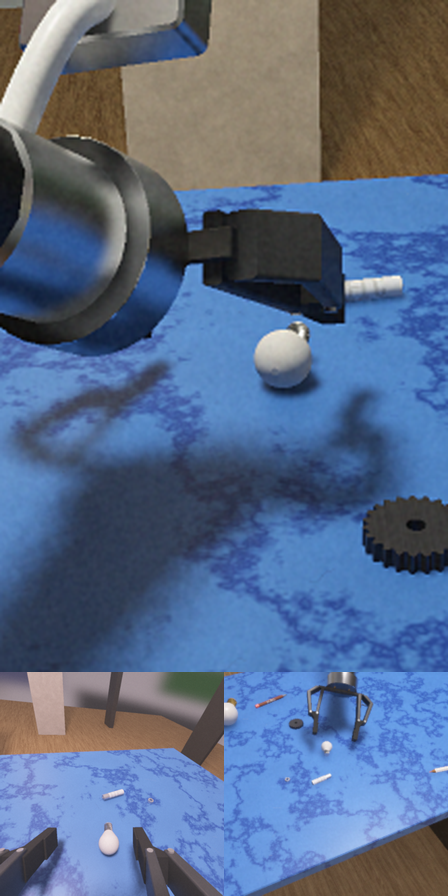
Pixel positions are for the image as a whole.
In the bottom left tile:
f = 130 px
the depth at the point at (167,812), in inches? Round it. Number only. 10
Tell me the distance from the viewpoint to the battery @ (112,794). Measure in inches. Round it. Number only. 9
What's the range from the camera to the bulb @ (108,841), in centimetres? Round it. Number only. 16
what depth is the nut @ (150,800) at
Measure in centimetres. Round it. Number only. 26
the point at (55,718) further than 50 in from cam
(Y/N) Y
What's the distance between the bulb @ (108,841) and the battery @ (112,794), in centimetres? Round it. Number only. 10
